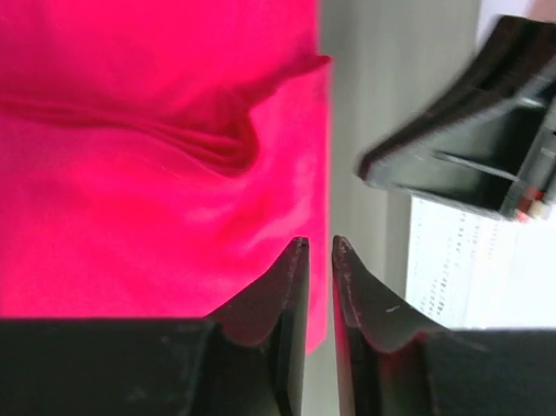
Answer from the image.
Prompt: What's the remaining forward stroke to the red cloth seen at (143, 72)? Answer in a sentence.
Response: Along the gripper's pointing direction, the red cloth seen at (143, 72) lies ahead of the fingertips by 70 millimeters.

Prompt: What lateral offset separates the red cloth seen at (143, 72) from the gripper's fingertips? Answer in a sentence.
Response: Measured sideways from the fingers, the position of the red cloth seen at (143, 72) is 74 millimeters left.

